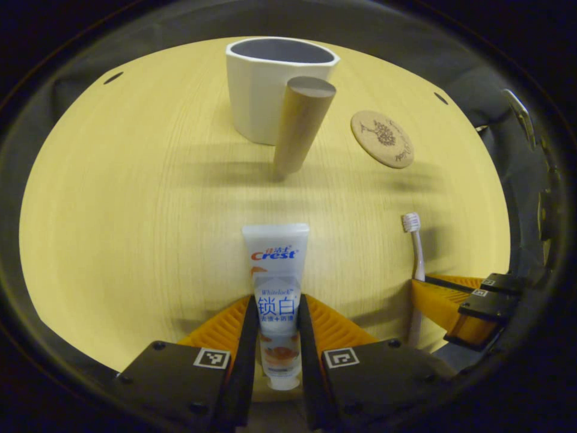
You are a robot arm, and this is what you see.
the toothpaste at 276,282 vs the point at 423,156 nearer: toothpaste at 276,282
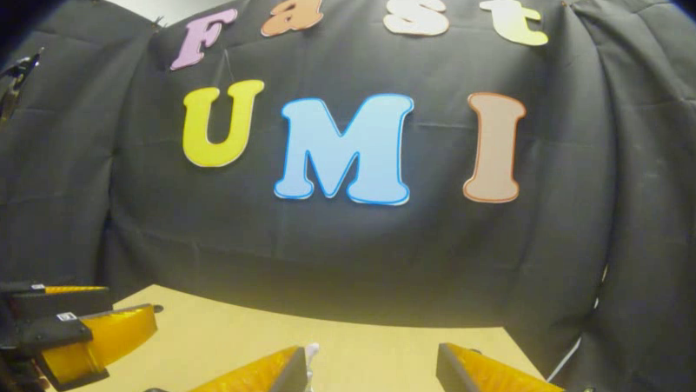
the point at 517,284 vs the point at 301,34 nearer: point at 517,284
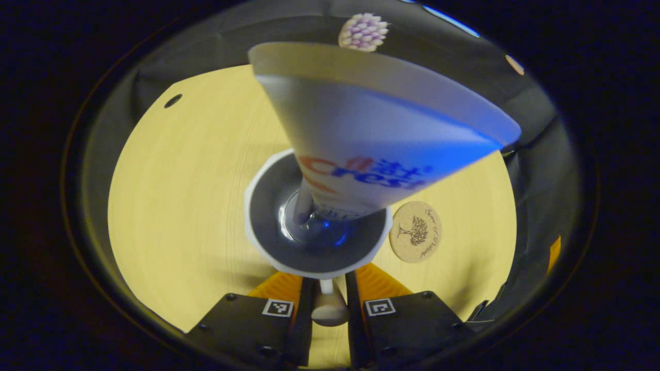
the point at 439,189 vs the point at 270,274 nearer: point at 270,274
